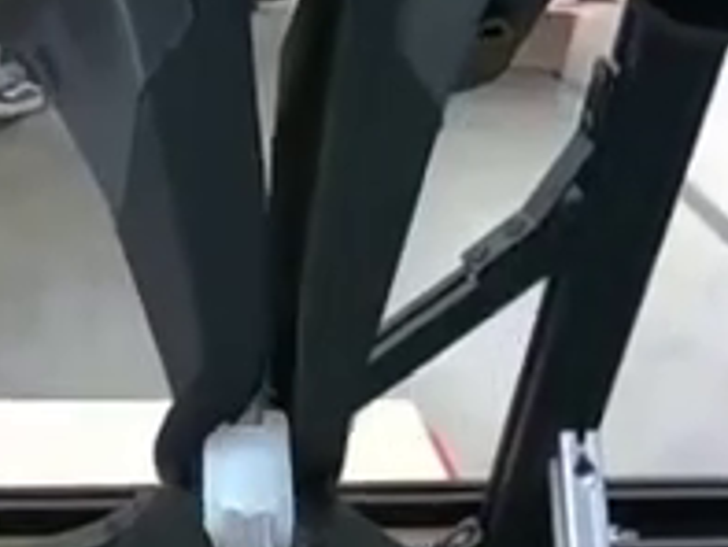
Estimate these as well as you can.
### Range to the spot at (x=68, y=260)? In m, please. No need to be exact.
Roughly 2.52 metres.

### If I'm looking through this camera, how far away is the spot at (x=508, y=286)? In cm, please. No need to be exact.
Roughly 57 centimetres.

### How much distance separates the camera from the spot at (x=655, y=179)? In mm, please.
Roughly 554 millimetres.

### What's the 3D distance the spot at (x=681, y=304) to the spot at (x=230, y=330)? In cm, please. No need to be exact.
Roughly 264 centimetres.

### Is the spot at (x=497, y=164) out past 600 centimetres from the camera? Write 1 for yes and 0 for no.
0

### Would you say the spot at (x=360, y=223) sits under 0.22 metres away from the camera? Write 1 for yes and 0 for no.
1

